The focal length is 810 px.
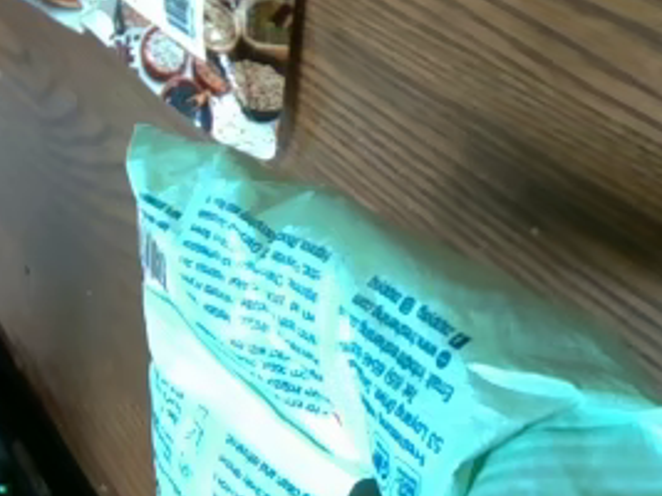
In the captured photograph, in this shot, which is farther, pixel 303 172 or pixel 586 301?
pixel 303 172

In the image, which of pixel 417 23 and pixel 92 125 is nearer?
pixel 417 23

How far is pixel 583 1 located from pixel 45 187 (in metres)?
0.349

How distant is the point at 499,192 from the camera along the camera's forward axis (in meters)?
0.190

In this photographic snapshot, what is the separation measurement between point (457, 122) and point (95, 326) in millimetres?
274

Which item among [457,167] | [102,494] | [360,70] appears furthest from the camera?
[102,494]

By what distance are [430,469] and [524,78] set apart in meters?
0.120

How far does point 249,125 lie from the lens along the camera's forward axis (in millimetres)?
253

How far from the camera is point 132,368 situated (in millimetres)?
389

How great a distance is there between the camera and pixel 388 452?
87 millimetres

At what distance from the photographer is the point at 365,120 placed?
22.7 centimetres

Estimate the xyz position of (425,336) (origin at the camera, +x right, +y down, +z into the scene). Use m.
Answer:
(0.011, 0.010, 0.090)

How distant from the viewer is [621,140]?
16.1 centimetres

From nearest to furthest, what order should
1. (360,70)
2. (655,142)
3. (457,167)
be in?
(655,142) < (457,167) < (360,70)

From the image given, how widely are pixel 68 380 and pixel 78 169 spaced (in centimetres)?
12.4

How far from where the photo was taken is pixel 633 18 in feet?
0.504

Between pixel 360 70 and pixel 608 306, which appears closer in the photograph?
pixel 608 306

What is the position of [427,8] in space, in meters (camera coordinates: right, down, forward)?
(0.025, -0.061, 0.201)

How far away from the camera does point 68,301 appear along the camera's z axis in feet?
1.461

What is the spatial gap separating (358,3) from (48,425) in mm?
365

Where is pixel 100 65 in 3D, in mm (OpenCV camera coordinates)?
(-98, -80, 370)

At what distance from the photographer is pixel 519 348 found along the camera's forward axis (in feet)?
0.278
